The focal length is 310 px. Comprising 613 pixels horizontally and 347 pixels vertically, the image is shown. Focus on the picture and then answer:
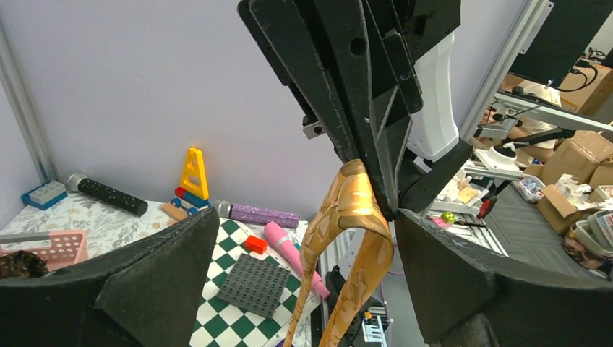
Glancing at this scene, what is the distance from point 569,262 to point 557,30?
227.7cm

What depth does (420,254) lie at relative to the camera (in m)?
0.11

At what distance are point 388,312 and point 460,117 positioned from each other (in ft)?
1.62

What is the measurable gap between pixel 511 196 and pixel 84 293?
3396 mm

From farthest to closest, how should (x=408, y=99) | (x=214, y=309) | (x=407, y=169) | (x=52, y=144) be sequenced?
(x=52, y=144) > (x=214, y=309) > (x=407, y=169) > (x=408, y=99)

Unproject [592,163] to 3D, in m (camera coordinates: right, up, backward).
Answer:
(2.260, 0.110, -2.443)

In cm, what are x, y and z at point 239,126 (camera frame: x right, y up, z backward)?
(-16.9, 12.3, -76.7)

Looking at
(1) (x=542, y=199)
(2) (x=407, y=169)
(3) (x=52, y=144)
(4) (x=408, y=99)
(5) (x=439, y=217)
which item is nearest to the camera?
(4) (x=408, y=99)

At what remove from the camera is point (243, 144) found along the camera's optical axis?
0.80 meters

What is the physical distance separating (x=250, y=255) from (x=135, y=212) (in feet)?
1.03

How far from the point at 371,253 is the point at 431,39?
20.7 cm

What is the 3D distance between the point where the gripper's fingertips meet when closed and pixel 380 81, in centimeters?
8.7

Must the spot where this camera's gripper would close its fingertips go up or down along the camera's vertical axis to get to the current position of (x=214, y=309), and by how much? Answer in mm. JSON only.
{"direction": "down", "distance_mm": 255}

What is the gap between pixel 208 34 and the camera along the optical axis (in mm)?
639

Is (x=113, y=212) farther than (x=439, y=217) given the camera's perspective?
No

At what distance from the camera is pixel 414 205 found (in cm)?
42.4

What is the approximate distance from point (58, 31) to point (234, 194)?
20.68 inches

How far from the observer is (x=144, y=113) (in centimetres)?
73.6

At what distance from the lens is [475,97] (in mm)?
723

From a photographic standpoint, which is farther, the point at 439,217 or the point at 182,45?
the point at 439,217

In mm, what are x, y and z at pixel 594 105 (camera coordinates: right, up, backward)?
(3014, 746, -3236)

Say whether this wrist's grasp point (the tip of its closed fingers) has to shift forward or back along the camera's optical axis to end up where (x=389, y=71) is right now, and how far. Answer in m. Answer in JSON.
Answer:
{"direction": "forward", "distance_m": 0.022}

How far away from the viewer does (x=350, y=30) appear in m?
0.14

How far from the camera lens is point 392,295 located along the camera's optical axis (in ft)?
2.46

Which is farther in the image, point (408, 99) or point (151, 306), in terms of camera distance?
point (408, 99)

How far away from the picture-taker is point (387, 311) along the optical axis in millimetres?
700

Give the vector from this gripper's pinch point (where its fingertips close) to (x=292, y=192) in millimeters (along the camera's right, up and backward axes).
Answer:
(-43, -27, -744)
